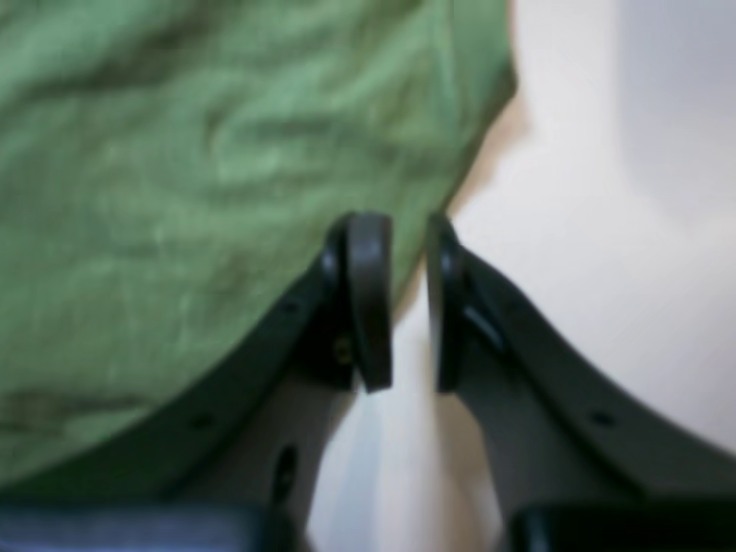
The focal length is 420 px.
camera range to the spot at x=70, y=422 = 0.14 m
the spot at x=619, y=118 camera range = 0.15 m
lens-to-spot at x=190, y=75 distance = 0.15 m
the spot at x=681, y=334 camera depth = 0.15 m
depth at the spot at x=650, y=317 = 0.15 m
